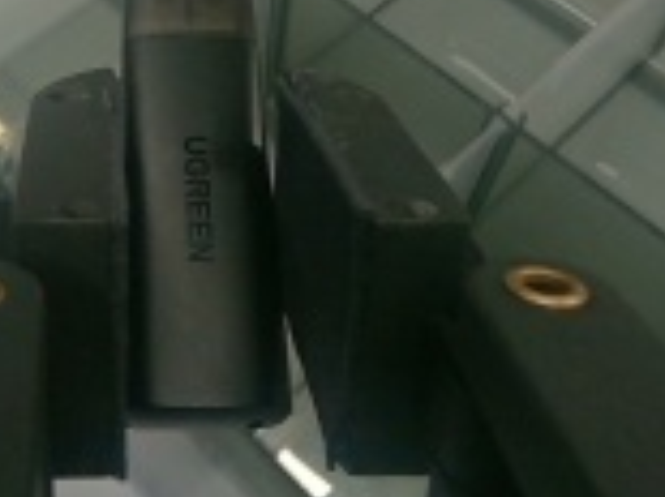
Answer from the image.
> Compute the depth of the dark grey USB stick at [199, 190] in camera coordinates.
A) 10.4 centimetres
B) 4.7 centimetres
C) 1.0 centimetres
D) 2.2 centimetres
A) 10.4 centimetres
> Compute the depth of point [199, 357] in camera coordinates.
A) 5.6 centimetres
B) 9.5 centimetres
B) 9.5 centimetres
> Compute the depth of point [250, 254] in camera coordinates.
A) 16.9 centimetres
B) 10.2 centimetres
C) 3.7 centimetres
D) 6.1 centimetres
B) 10.2 centimetres
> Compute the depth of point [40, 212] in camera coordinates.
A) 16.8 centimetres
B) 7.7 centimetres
B) 7.7 centimetres
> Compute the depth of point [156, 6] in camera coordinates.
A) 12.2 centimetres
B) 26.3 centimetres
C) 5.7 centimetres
A) 12.2 centimetres
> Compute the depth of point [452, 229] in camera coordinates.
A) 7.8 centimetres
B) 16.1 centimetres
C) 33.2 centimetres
A) 7.8 centimetres
